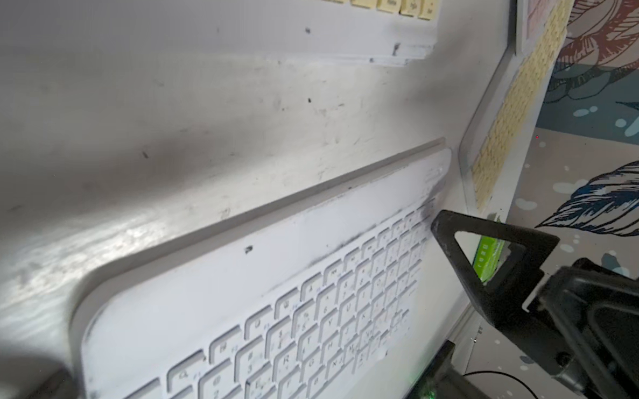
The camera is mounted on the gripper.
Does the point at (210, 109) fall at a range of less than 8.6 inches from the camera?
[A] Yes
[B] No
A
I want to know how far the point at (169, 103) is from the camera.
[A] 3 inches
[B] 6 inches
A
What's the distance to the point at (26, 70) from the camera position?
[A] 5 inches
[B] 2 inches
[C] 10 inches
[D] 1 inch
B
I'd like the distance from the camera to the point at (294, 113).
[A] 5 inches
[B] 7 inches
A
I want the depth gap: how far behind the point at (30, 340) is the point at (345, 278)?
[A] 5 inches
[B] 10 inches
A
